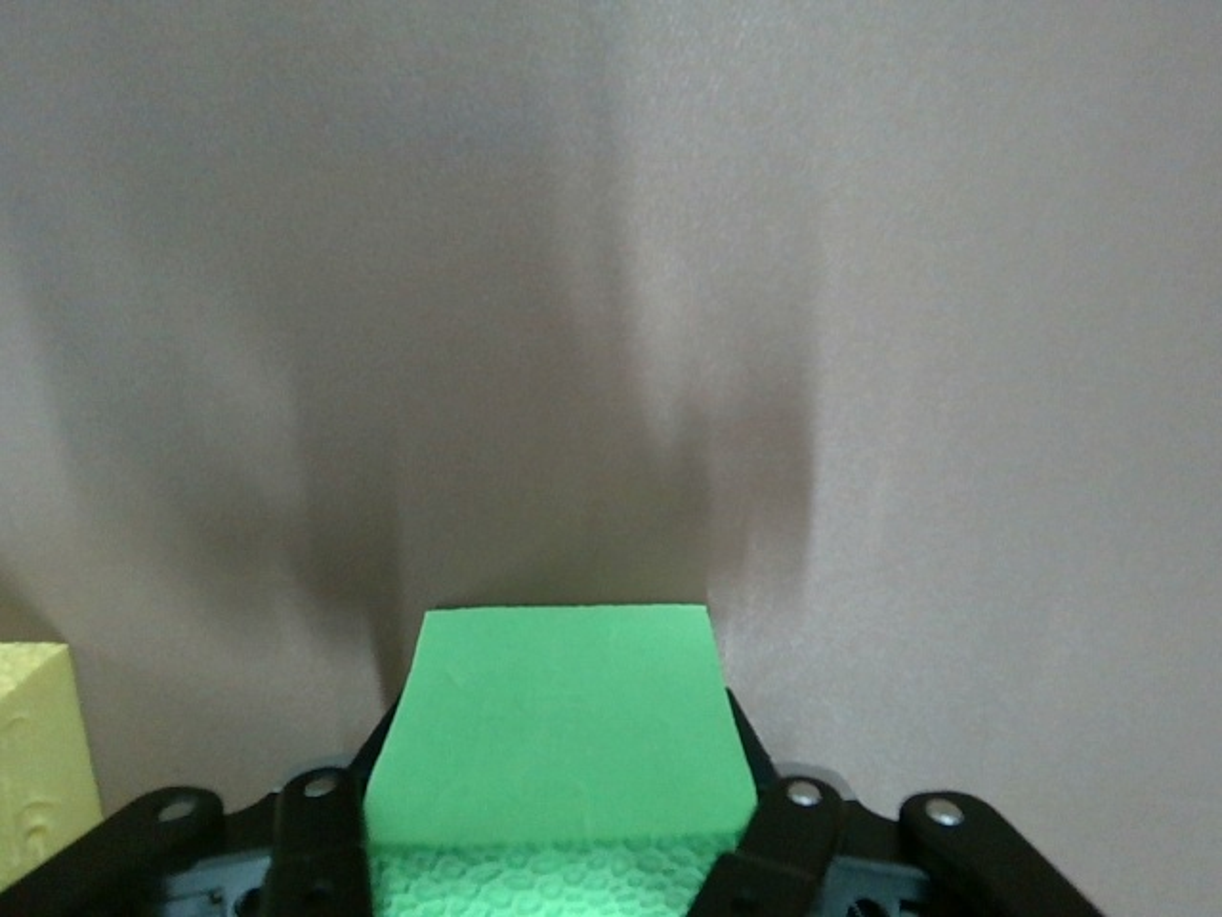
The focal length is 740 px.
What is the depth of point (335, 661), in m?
0.160
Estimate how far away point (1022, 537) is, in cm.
15.8
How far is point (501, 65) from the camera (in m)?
0.126
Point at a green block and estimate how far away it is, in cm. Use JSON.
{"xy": [548, 725], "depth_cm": 12.1}
